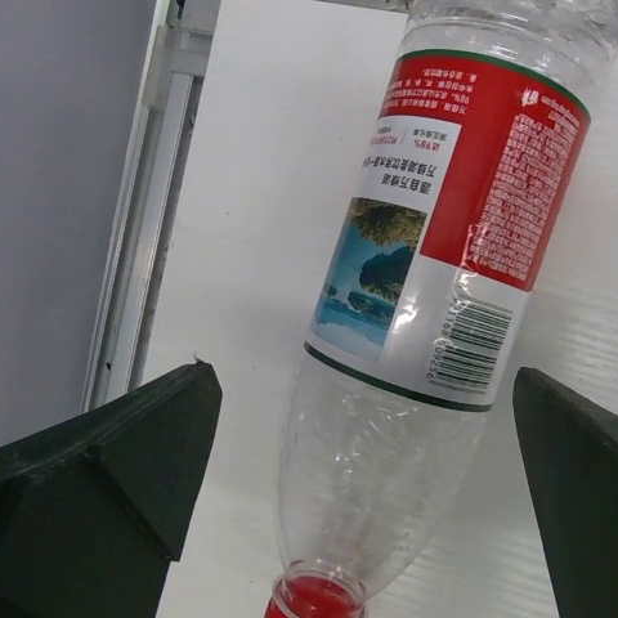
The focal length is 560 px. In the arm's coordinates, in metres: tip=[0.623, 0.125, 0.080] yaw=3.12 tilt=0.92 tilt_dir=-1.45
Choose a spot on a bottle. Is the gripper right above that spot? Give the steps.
Bottle: at (504, 63)
Going straight down, the gripper lands at: (365, 376)
Gap right in the picture ≈ 0.037 m
Gap up in the picture ≈ 0.084 m
Picture right, in the arm's axes = (cos(yaw), sin(yaw)) = (cos(3.12), sin(3.12)) = (-1.000, 0.022)
Picture up, in the arm's axes = (-sin(yaw), cos(yaw)) = (-0.022, -1.000)
Move = gap right · picture right + gap up · picture up = 0.037 · (-1.000, 0.022) + 0.084 · (-0.022, -1.000) = (-0.039, -0.083) m
Target = tip + move = (0.623, 0.125) + (-0.039, -0.083) = (0.584, 0.042) m
Length of the move = √((-0.039)² + (-0.083)²) = 0.092 m
Lined up (within 0.02 m)? 0.092 ≥ 0.02, so no
